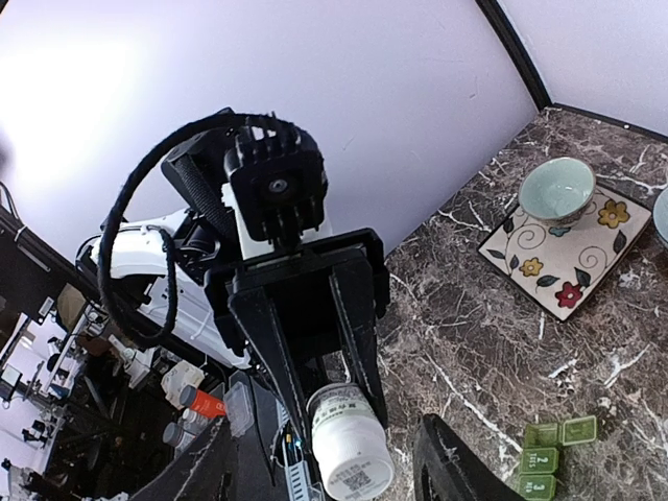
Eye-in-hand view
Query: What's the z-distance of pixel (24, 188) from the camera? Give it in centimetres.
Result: 55.2 centimetres
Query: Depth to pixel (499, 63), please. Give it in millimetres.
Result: 628 millimetres
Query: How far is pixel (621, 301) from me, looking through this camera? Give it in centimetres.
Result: 32.8 centimetres
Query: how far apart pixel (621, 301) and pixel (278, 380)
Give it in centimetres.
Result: 42.1 centimetres
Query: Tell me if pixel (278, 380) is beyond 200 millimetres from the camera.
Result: No
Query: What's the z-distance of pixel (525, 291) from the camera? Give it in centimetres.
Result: 42.6 centimetres
